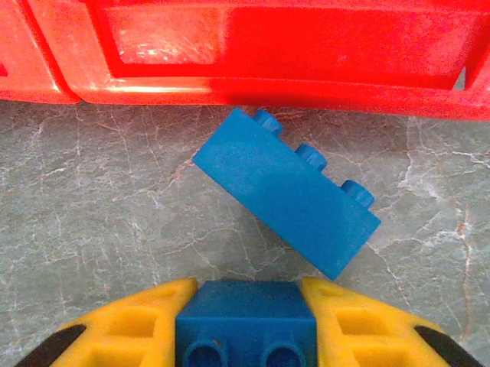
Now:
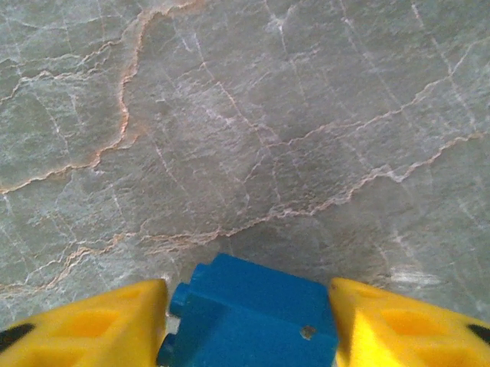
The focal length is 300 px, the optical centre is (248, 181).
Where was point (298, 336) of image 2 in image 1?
moved
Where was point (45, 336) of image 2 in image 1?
on the gripper
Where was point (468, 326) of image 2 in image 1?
on the gripper
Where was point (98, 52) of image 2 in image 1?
out of view
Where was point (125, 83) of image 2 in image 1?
out of view
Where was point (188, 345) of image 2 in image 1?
moved
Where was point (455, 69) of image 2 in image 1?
out of view
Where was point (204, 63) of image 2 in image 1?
out of view
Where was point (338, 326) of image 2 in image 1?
on the gripper
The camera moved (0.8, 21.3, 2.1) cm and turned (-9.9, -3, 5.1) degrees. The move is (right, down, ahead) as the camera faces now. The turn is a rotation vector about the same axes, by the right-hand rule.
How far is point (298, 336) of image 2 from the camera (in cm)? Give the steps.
Same point in image 1: it moved, so can't triangulate
Depth ~ 7.4 cm
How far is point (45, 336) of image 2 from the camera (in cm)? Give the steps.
Same point in image 1: it moves with the camera, so can't triangulate
Depth ~ 6.0 cm
